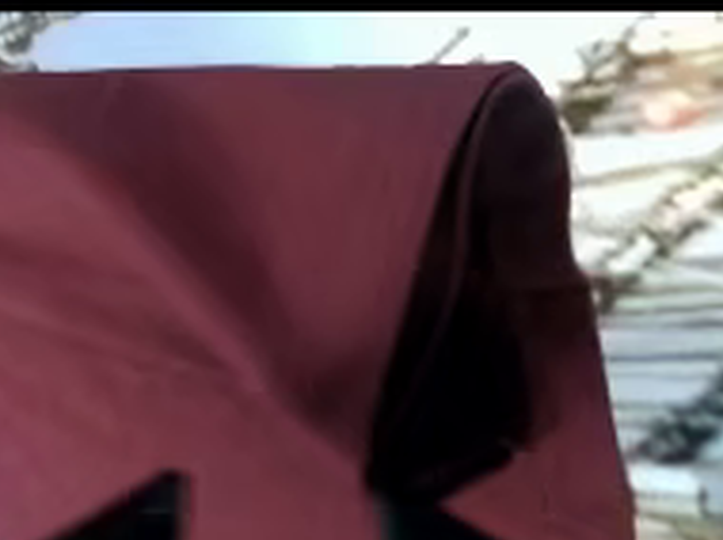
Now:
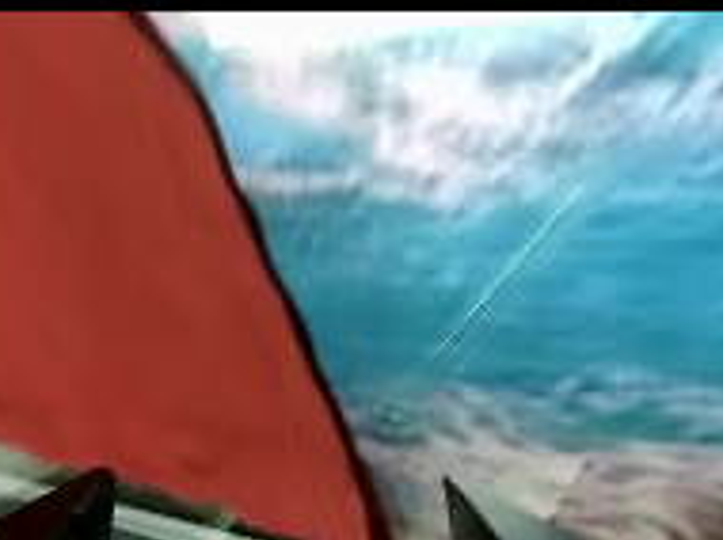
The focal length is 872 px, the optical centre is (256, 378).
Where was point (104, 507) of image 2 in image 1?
on the gripper
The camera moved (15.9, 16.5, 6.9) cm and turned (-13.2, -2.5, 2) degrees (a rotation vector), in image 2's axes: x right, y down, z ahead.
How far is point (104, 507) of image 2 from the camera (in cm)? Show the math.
Same point in image 1: it moves with the camera, so can't triangulate
Depth ~ 16.0 cm
